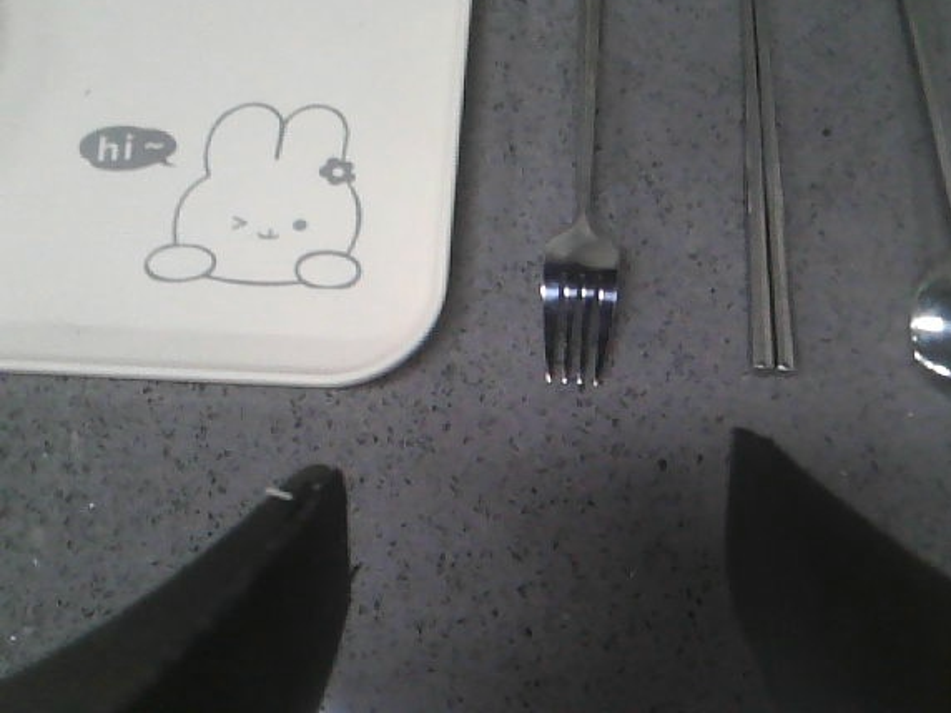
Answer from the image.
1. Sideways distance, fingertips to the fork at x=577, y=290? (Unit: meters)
0.012m right
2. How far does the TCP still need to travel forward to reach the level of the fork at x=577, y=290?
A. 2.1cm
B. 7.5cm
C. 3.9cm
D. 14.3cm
D
